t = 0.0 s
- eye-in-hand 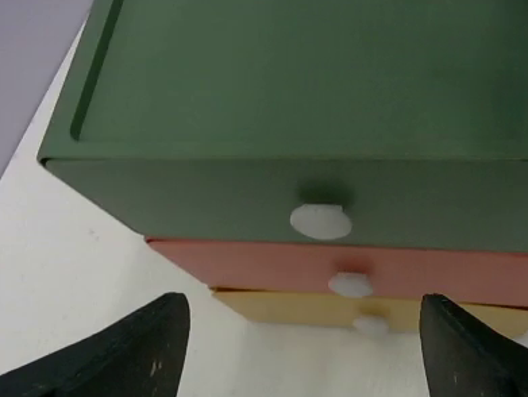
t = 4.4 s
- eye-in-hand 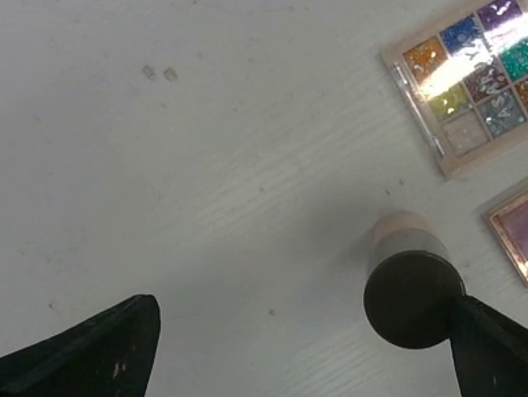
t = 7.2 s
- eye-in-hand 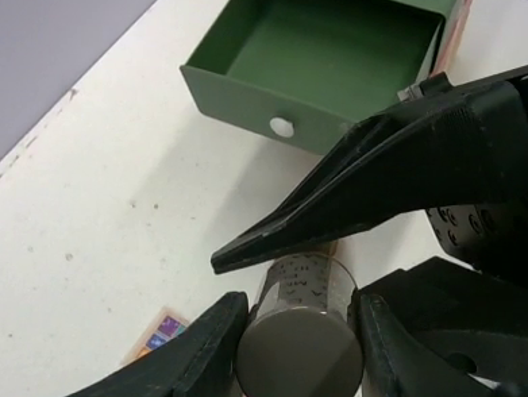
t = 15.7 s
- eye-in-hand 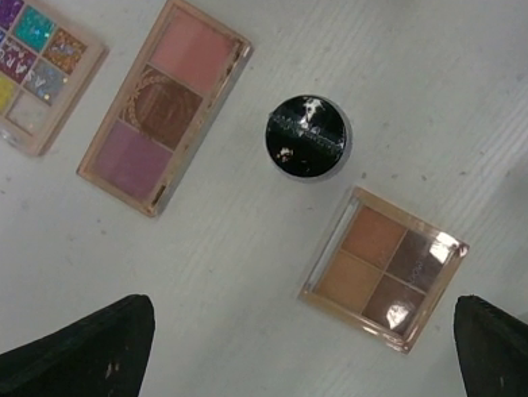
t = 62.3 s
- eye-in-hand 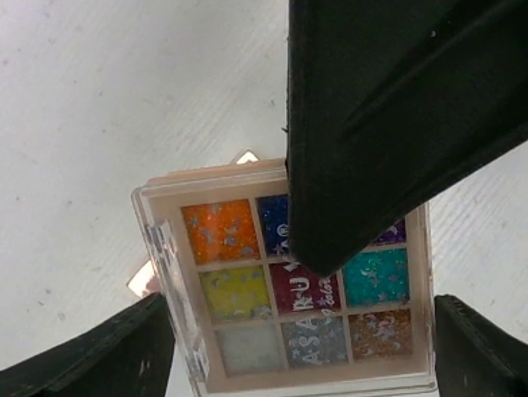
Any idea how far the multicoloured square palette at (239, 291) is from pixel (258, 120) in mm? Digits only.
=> 190
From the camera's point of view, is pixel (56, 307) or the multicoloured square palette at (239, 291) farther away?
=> pixel (56, 307)
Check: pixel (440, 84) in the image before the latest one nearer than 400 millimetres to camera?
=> Yes
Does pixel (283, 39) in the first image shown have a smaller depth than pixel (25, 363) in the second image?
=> No
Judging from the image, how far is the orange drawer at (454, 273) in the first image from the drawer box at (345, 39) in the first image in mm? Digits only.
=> 108
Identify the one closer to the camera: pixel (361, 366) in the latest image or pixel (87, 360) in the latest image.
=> pixel (87, 360) in the latest image
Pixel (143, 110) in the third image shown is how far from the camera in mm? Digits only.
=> 700
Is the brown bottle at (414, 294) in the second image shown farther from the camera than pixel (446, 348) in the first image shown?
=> Yes
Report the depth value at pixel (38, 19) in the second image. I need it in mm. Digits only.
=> 291
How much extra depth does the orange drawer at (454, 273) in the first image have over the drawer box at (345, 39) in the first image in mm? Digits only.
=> 44
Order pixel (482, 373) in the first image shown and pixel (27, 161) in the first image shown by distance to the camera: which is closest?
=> pixel (482, 373) in the first image shown
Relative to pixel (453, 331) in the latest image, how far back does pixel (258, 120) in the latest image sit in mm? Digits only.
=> 200
